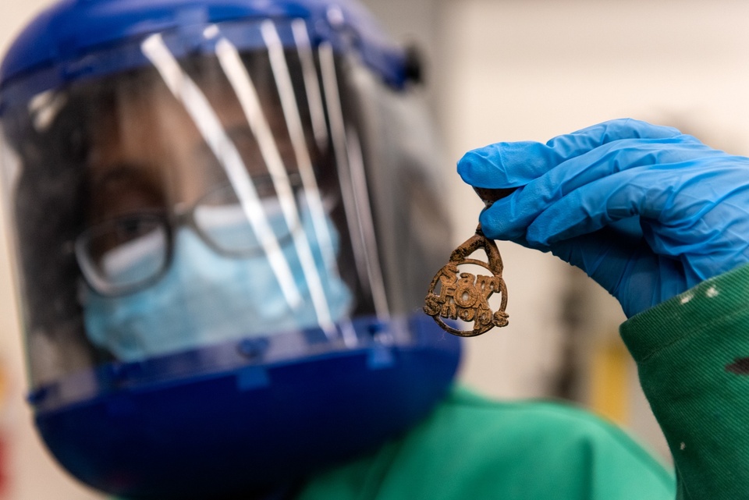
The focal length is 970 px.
Measured along its longest side, the larger of the eyeglasses and the rusty metal tag at (470,285) is the eyeglasses.
The vector from the eyeglasses at (154,238) to the blue surgical mask at (208,299) has a length of 50 mm.
The depth of the eyeglasses is 557 mm.
Measured across, the rusty metal tag at (470,285) comes to 31 mm.
Given the blue surgical mask and the rusty metal tag at (470,285), the farther one from the lens is the blue surgical mask.
